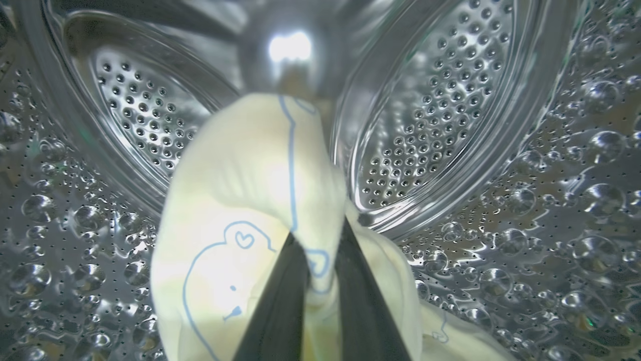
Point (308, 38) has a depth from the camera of 23 cm.
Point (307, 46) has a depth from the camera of 24 cm.
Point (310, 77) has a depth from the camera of 25 cm.
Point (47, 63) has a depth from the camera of 23 cm.
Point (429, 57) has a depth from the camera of 24 cm.
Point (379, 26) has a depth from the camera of 23 cm.
